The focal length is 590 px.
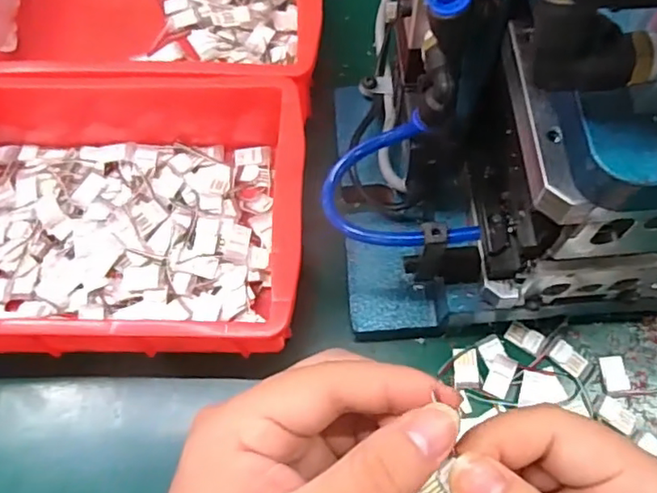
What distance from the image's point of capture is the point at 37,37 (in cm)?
37.3

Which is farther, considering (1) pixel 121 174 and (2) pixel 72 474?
(1) pixel 121 174

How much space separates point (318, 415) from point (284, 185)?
116mm

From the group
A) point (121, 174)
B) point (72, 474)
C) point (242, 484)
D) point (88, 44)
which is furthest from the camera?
point (88, 44)

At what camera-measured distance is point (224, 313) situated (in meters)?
0.301

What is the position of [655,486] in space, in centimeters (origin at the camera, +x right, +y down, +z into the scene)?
(10.6, 7.8, 18.4)

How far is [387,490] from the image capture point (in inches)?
6.78

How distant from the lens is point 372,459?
17.8 cm

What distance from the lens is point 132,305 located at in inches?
11.92

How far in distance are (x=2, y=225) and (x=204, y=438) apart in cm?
19.7

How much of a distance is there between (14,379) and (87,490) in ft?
0.235

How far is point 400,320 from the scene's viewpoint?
0.962 ft

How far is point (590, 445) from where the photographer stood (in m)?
0.192

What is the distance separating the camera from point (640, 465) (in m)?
0.188

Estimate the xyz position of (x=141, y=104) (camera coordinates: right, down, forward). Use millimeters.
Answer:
(-101, -77, 332)

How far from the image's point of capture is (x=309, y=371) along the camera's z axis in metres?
0.204

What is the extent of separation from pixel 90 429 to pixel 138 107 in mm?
170

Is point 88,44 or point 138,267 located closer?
point 138,267

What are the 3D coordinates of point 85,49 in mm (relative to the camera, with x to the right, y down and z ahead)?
(-154, -125, 390)

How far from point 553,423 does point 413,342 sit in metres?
0.112

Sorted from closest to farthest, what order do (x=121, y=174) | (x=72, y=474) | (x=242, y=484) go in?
(x=242, y=484) < (x=72, y=474) < (x=121, y=174)

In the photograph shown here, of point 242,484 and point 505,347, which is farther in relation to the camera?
point 505,347

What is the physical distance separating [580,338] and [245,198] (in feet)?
0.634
